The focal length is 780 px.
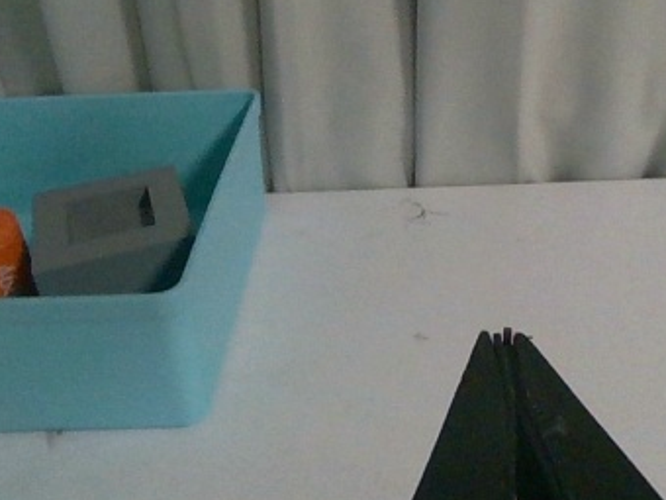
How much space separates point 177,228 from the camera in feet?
1.530

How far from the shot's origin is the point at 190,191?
2.022 ft

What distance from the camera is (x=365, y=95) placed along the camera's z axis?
23.16 inches

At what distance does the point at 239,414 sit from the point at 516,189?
295 mm

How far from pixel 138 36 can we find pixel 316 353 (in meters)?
0.269

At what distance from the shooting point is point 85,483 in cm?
43.8

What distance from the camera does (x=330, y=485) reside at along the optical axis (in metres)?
0.422

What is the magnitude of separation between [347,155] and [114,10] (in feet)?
0.667

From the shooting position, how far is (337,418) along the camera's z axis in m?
0.456

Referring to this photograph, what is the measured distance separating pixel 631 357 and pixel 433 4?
0.269m

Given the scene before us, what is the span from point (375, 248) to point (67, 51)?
263mm

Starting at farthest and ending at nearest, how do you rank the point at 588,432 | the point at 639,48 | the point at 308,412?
1. the point at 639,48
2. the point at 308,412
3. the point at 588,432

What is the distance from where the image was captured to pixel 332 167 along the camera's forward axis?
2.077 feet

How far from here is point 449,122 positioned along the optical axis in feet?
1.953

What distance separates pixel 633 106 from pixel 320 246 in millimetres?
266

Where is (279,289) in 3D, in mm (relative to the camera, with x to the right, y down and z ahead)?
(-36, 26, 552)

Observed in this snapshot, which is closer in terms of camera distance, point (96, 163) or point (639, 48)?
point (639, 48)

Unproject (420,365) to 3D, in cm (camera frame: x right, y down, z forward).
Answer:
(5.4, 7.0, 48.3)

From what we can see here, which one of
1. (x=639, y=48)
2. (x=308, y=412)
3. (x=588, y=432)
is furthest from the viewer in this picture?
(x=639, y=48)

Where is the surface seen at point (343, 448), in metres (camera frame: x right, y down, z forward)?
(0.007, 0.107, 0.439)

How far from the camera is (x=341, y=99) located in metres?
0.591

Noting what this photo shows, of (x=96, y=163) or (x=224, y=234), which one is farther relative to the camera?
(x=96, y=163)

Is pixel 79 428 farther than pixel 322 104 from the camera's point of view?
No
